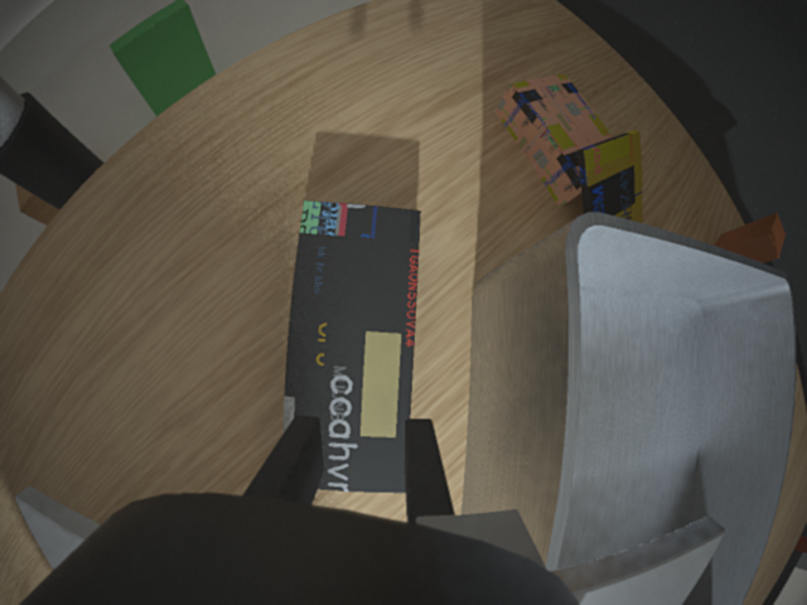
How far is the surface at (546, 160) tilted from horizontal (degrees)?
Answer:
90°
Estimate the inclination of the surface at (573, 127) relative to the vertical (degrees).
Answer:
90°
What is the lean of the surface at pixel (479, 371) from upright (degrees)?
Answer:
0°
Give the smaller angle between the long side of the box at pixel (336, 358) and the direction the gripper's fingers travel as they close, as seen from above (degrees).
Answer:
87°
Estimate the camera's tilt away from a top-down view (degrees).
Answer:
12°
